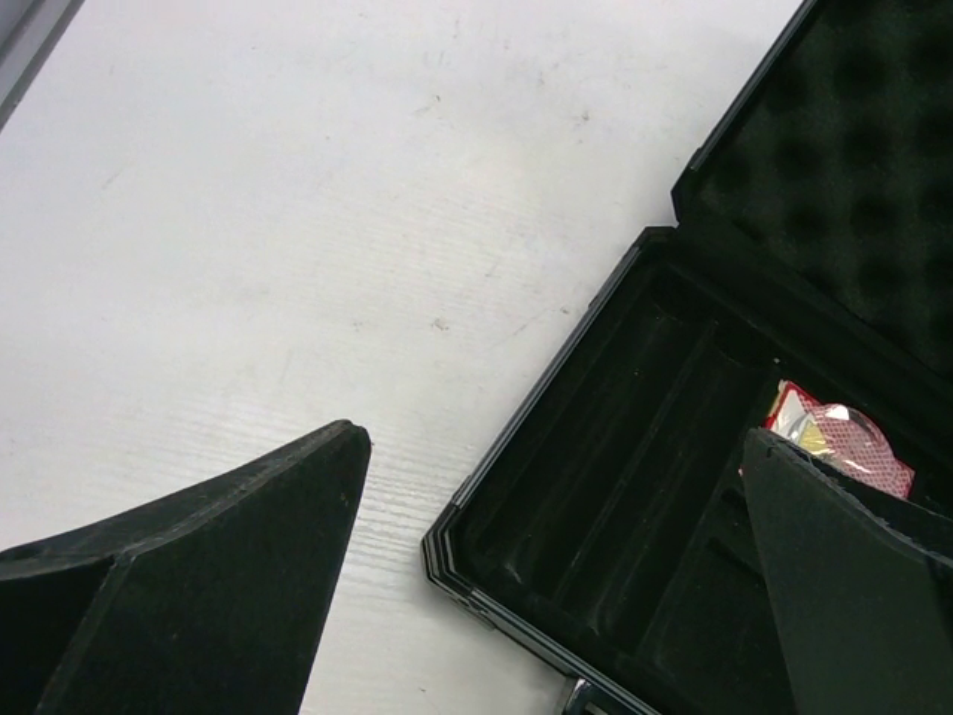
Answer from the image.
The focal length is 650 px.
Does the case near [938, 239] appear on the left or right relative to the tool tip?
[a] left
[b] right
b

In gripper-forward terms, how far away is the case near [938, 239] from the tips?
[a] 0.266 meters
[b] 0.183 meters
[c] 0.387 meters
b

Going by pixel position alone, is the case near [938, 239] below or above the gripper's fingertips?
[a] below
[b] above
b

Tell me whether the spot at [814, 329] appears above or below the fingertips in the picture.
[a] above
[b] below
a

